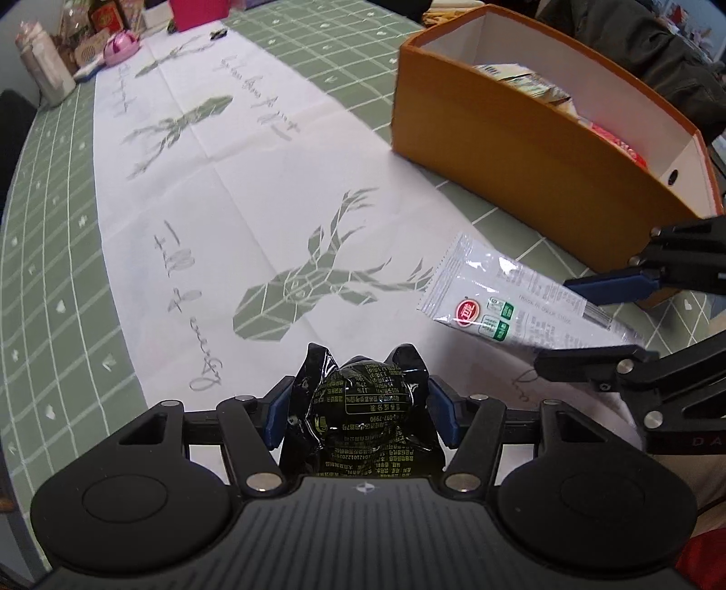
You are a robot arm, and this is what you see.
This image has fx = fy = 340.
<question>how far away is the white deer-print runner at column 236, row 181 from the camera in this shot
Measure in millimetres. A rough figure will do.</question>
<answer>282 mm.</answer>
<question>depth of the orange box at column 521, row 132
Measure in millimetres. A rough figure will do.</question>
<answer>195 mm.</answer>
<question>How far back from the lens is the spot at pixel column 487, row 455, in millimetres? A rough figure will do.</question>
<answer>67 mm.</answer>
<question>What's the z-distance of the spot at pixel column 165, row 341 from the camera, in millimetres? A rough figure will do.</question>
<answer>225 mm.</answer>
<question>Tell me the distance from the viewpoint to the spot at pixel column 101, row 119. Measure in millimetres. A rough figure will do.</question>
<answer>350 mm.</answer>
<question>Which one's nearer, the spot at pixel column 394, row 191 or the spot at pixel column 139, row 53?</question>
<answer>The spot at pixel column 394, row 191.</answer>
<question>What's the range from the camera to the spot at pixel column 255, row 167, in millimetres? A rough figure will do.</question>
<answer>288 mm.</answer>
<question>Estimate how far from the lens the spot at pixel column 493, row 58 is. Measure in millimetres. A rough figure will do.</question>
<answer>315 mm.</answer>
